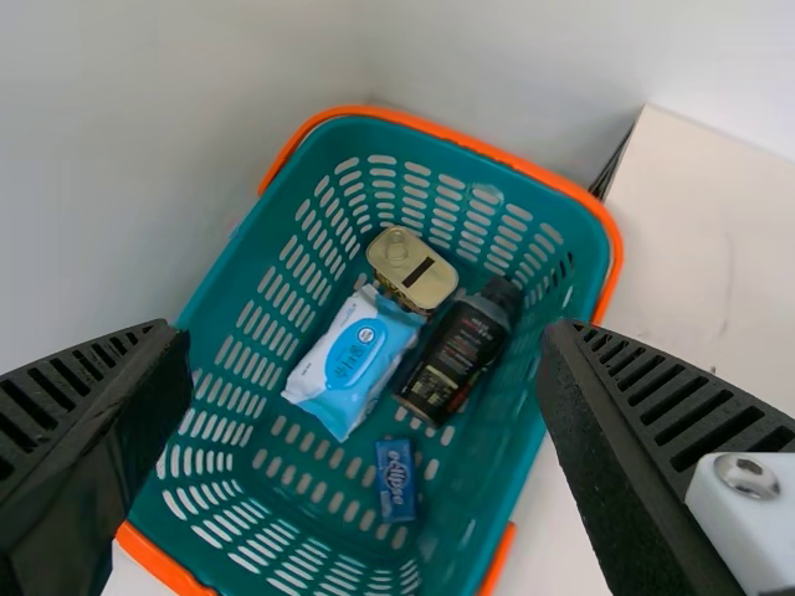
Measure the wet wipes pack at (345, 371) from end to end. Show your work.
Physical size ≈ 14.1 cm
Edge pixels: (314, 413), (396, 305)
Size in the image = √((396 − 314)² + (413 − 305)²) = 136 px
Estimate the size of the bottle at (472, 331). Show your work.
Physical size ≈ 16.9 cm
Edge pixels: (414, 413), (509, 282)
Size in the image = √((509 − 414)² + (413 − 282)²) = 162 px
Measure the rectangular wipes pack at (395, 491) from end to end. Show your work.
Physical size ≈ 7.5 cm
Edge pixels: (394, 439), (397, 521)
Size in the image = √((397 − 394)² + (521 − 439)²) = 82 px
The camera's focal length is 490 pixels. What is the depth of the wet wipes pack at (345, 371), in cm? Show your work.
Distance from the camera = focal length × physical size / size in the image = 490 × 14.1 / 136 = 50.8 cm
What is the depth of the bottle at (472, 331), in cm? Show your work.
Distance from the camera = focal length × physical size / size in the image = 490 × 16.9 / 162 = 51.1 cm
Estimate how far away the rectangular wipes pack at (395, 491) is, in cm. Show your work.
Distance from the camera = focal length × physical size / size in the image = 490 × 7.5 / 82 = 44.8 cm
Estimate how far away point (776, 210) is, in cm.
42.4
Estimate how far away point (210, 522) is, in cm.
37.8
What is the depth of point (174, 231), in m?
0.411
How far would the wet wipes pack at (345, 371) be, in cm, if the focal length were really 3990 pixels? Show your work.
Distance from the camera = focal length × physical size / size in the image = 3990 × 14.1 / 136 = 413.7 cm
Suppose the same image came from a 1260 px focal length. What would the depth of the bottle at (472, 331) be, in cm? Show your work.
Distance from the camera = focal length × physical size / size in the image = 1260 × 16.9 / 162 = 131.4 cm
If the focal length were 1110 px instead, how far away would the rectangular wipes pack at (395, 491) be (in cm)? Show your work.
Distance from the camera = focal length × physical size / size in the image = 1110 × 7.5 / 82 = 101.5 cm
